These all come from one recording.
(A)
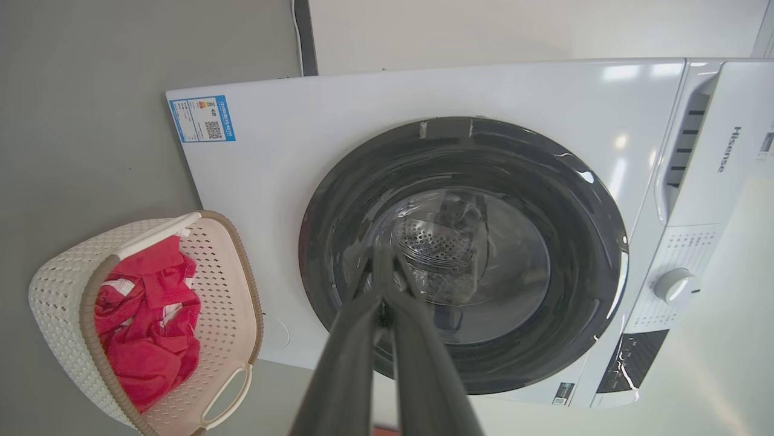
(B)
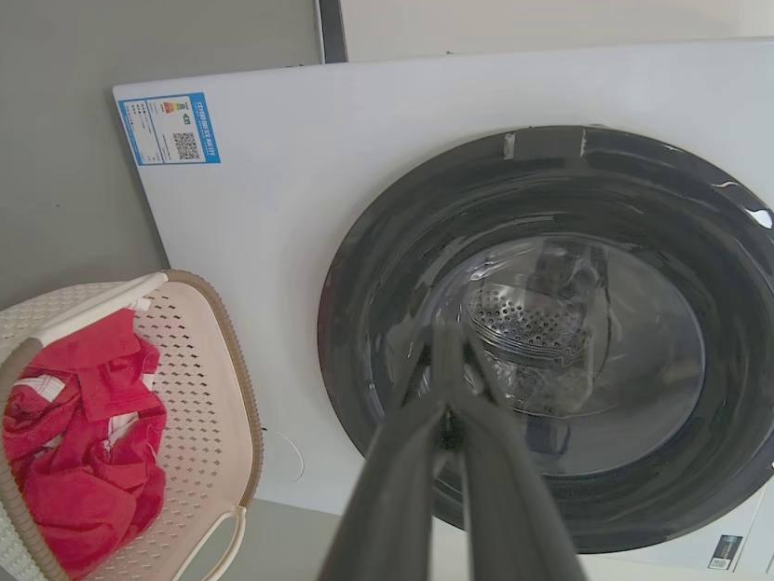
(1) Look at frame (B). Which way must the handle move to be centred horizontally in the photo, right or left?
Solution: Right.
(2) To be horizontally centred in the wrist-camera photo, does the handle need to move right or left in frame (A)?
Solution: Right.
